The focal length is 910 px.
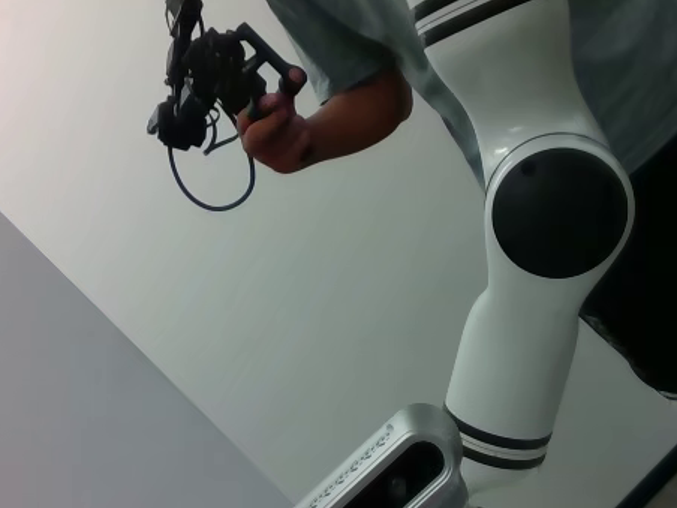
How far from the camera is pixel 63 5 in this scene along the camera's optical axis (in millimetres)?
2754

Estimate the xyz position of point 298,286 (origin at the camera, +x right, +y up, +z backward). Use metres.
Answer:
(-0.118, -0.098, -2.716)

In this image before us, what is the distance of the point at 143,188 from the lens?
8.906ft

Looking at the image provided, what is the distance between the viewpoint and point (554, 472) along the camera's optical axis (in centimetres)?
292.8

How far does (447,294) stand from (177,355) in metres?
0.827

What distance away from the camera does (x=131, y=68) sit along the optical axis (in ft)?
8.937

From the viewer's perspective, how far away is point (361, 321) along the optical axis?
271.2cm

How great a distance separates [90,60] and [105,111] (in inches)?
6.22

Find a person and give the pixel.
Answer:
(325, 86)

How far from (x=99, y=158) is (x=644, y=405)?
1867 millimetres

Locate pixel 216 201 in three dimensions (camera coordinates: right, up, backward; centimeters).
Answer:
(-37.5, 16.2, -280.2)

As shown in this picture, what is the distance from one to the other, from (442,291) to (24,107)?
1361 mm

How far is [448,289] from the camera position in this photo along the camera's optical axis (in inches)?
106.87

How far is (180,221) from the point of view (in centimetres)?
271.8

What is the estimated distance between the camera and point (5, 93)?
2.739m
